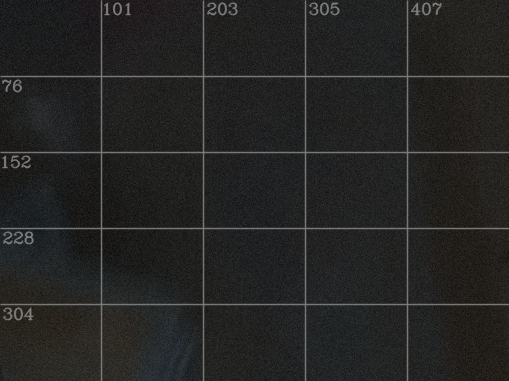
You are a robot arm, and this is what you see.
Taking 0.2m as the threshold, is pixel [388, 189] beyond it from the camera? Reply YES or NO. YES.
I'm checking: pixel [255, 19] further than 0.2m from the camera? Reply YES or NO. YES.
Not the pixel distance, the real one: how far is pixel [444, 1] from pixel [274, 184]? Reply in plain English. Measured point to point, pixel [444, 1] and pixel [274, 184] are 0.094m apart.
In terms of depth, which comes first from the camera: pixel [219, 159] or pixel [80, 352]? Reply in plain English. Of pixel [219, 159] and pixel [80, 352], the lower depth value goes to pixel [80, 352].
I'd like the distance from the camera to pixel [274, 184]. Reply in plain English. The scene depth at pixel [274, 184] is 0.317m.
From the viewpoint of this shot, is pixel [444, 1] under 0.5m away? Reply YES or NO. YES.
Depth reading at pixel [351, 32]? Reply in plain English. Pixel [351, 32] is at a depth of 0.320m.
